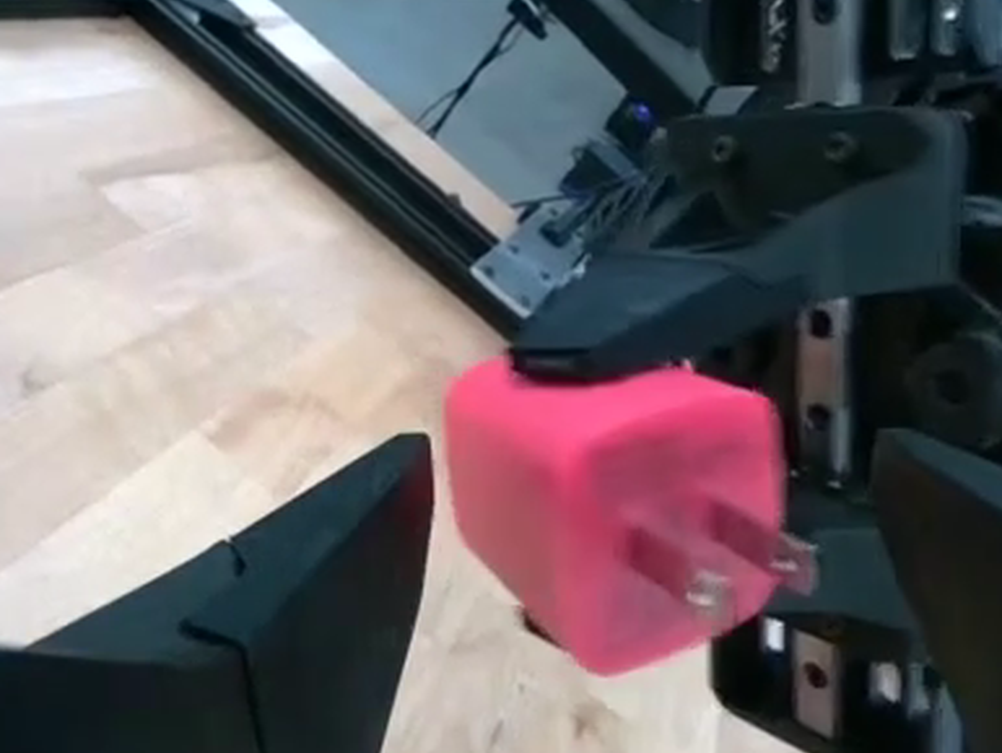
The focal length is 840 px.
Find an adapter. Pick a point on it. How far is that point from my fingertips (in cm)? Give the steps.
Where the fingertips would meet: pixel (651, 460), depth ≈ 11.0 cm
Adapter: pixel (613, 505), depth ≈ 10.5 cm
Ahead = object depth - fingertip depth = 10.5 - 11.0 = -0.5 cm
Right of the fingertips ≈ -0.5 cm
Down from the fingertips ≈ 0.5 cm
Straight-line distance = √(ahead² + right² + down²) = √((-0.5)² + (-0.5)² + 0.5²) = 0.9 cm
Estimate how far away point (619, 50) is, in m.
0.957
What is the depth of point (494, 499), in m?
0.115
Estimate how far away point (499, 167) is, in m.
3.187
